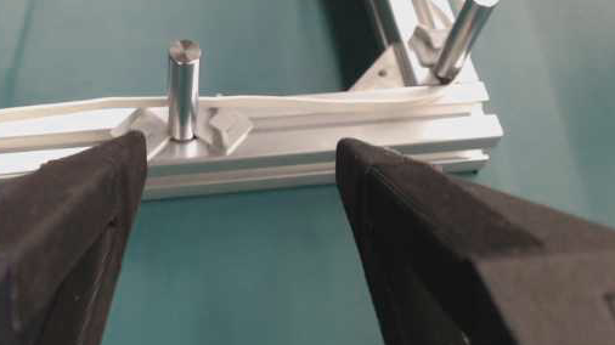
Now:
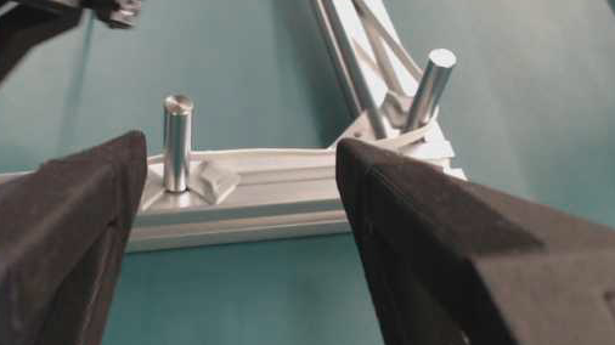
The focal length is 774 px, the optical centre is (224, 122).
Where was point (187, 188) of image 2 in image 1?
[195, 136]
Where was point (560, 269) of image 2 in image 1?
on the gripper
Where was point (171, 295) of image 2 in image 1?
[177, 250]
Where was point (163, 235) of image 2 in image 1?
[168, 184]
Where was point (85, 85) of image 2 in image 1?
[83, 8]
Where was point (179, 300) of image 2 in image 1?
[185, 256]
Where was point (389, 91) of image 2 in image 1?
[419, 24]
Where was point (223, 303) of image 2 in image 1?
[232, 259]
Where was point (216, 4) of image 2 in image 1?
out of view
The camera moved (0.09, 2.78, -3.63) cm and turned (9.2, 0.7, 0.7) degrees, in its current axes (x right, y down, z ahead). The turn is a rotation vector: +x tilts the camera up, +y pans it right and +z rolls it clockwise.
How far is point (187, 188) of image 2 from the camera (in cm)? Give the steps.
Match in image 1: (195, 136)
Lens distortion: small
With the camera's turn undone = (195, 136) rotated by (-9.2, -0.7, -0.7) degrees = (186, 262)
Disparity in y = 262 - 188 = 74 px
Pixels from centre = 262 - 122 = 140 px
Depth = (focal length * move down - pixels from centre * move ahead) / disparity = (774 * 2.78 - 140 * (-3.63)) / 74 = (2151.72 - (-508.2)) / 74 = 2659.92 / 74 = 35.9 cm
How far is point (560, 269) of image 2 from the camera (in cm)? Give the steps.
Match in image 1: it moves with the camera, so can't triangulate
Estimated depth: about 9.0 cm
